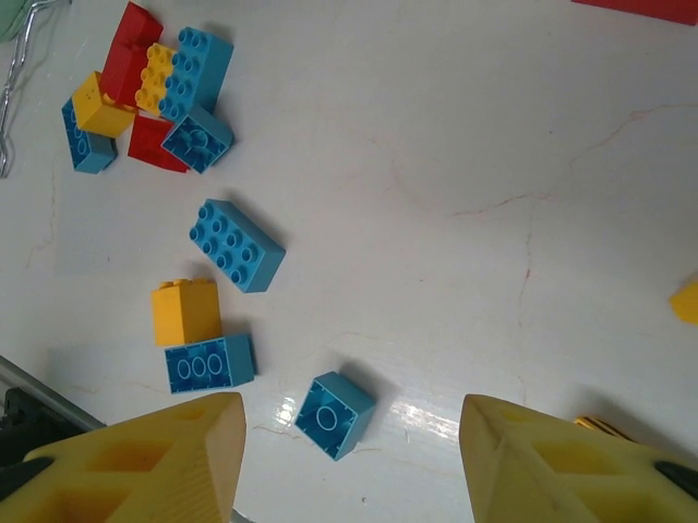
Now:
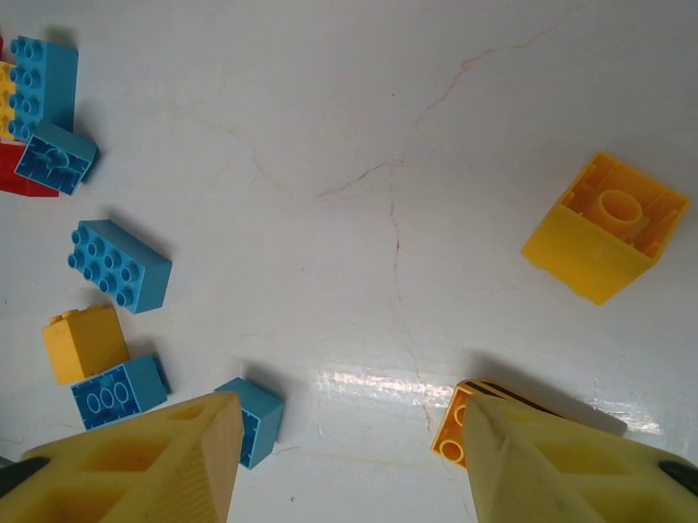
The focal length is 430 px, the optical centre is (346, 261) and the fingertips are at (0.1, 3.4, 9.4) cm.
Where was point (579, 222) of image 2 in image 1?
out of view
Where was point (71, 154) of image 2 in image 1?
[213, 137]
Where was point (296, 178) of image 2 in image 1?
[432, 193]
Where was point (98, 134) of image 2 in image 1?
[235, 123]
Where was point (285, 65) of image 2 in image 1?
[442, 89]
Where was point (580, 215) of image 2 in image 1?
out of view
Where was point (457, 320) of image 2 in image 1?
[579, 356]
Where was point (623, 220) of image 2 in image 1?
out of view
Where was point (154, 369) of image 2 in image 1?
[247, 349]
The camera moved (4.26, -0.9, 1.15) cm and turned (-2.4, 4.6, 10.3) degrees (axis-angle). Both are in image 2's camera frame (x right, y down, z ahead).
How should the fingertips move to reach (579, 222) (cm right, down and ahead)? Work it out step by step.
In image 1: out of view, so can't triangulate
Depth by eye ≈ 12.6 cm
Right of the camera = (x - centre x) * depth / focal length = (579 - 346) * 12.6 / 430 = 6.8 cm
Down from the camera = (y - centre y) * depth / focal length = (222 - 261) * 12.6 / 430 = -1.1 cm
From the fingertips = (right, down, depth) - fingertips = (6.8, -1.1, 12.6) - (0.1, 3.4, 9.4) = (6.7, -4.5, 3.2) cm
Would closing now pinch that exact spot? no
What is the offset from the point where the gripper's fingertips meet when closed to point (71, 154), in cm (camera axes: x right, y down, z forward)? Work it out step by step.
In image 1: (213, 137)
Lens distortion: small
Without the rotation = (213, 137) rotated by (2.4, -4.6, -10.3) degrees = (150, 143)
Parallax in x = 150 - 71 = 79 px
Pixels from centre = 150 - 346 = -196 px
Depth = (focal length * move right - pixels from centre * move ahead) / parallax = (430 * 4.26 - (-196) * 1.15) / 79 = (1831.8 - (-225.4)) / 79 = 2057.2 / 79 = 26.0 cm
Right of the camera ≈ -16.8 cm
Down from the camera ≈ -6.6 cm
From the fingertips = (right, down, depth) - fingertips = (-16.8, -6.6, 26.0) - (0.1, 3.4, 9.4) = (-16.9, -10.0, 16.6) cm
Would closing now pinch that exact spot? no
